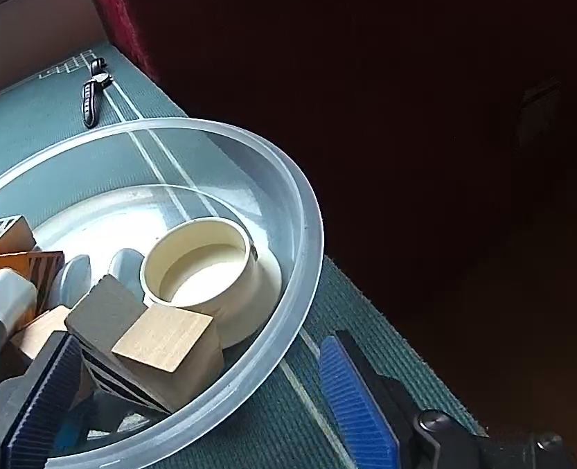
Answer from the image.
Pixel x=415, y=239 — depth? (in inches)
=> It's 33 in away.
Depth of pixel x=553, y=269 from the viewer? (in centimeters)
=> Close to 91 cm.
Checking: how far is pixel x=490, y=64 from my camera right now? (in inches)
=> Its depth is about 28 in.
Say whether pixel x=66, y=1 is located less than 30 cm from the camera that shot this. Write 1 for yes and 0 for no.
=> 0
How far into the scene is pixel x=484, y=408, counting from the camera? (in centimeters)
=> The depth is 70 cm.
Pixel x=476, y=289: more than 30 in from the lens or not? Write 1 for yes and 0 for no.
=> 1
